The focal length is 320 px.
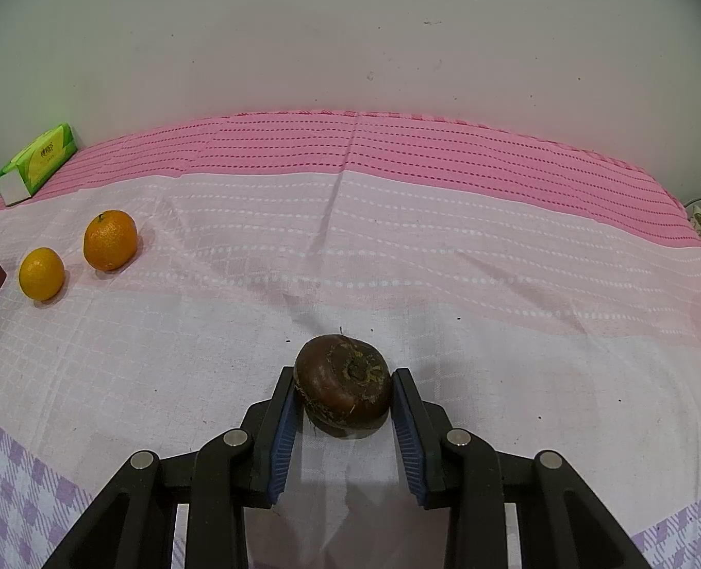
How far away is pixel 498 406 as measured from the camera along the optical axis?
0.377ft

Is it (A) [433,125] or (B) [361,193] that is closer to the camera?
(B) [361,193]

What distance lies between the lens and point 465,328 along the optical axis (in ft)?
0.458

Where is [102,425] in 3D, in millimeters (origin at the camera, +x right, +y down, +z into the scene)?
(-112, 62, 100)

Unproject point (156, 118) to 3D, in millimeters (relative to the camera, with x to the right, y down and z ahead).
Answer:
(-256, -226, 323)

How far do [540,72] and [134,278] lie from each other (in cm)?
43.2

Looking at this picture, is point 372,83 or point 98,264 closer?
point 98,264

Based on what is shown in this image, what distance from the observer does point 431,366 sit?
0.412ft

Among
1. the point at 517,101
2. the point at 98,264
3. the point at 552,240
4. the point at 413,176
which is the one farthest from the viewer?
the point at 517,101

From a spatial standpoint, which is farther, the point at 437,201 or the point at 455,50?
the point at 455,50

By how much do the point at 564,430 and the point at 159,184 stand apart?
0.325 metres

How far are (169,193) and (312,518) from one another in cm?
24.3

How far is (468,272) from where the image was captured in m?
0.164

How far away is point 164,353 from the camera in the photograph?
128 millimetres

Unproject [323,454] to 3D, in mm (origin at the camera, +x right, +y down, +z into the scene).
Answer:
(-9, 61, 103)

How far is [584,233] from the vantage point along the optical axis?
0.660 feet

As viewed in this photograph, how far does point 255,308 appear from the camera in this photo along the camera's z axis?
14.6 cm

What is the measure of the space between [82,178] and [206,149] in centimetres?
17.9

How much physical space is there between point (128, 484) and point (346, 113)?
0.361 m

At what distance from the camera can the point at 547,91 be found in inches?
10.54

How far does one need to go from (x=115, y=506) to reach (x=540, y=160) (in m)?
0.387

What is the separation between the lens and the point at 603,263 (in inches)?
7.04

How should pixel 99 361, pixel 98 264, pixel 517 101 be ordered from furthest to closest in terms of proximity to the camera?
pixel 517 101 > pixel 98 264 > pixel 99 361
